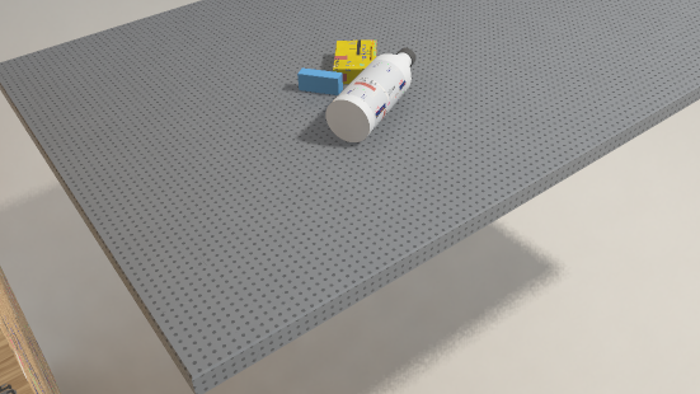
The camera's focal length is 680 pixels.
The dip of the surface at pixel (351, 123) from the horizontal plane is 90 deg.
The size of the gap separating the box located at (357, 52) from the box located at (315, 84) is 11 mm.
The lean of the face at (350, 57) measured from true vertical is 90 deg.
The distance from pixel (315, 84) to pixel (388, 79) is 135 mm.
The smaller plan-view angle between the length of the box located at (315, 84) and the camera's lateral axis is 19 deg.
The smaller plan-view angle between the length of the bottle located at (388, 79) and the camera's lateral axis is 63 deg.
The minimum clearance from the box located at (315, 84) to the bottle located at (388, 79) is 36 mm.
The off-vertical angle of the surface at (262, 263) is 90 deg.
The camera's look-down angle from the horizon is 39 deg.
